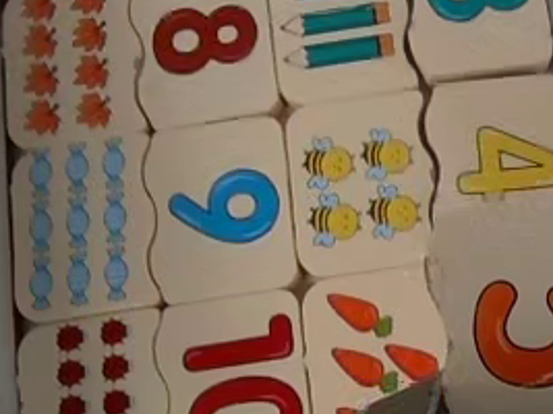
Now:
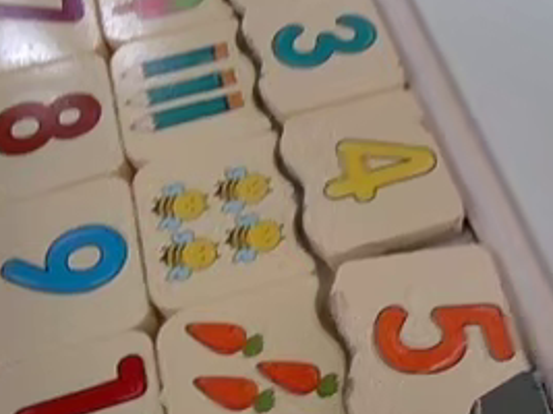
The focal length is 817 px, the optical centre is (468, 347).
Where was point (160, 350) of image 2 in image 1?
[305, 315]
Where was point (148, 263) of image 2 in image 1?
[297, 223]
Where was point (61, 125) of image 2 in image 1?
[219, 43]
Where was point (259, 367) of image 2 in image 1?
[387, 349]
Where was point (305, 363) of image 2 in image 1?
[426, 353]
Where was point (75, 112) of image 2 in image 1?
[233, 31]
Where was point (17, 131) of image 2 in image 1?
[179, 43]
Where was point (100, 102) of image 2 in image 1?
[256, 21]
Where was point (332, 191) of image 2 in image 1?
[465, 185]
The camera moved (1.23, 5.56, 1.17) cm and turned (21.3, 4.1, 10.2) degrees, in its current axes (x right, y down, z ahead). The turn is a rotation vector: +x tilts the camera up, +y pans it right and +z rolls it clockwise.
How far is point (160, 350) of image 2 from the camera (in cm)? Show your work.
Same point in image 1: (305, 315)
Lens distortion: small
Without the rotation = (305, 315) rotated by (-21.3, -4.1, -10.2) degrees = (255, 669)
Disparity in y = 669 - 350 = 319 px
Pixels from centre = 669 - 347 = 322 px
Depth = (focal length × move down - pixels from centre × move ahead) / disparity = (817 × 5.56 - 322 × 1.17) / 319 = (4542.52 - 376.74) / 319 = 4165.78 / 319 = 13.1 cm
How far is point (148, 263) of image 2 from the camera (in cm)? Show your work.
Same point in image 1: (297, 223)
Lens distortion: small
Without the rotation = (297, 223) rotated by (-21.3, -4.1, -10.2) degrees = (238, 569)
Disparity in y = 569 - 263 = 306 px
Pixels from centre = 569 - 347 = 222 px
Depth = (focal length × move down - pixels from centre × move ahead) / disparity = (817 × 5.56 - 222 × 1.17) / 306 = (4542.52 - 259.74) / 306 = 4282.78 / 306 = 14.0 cm
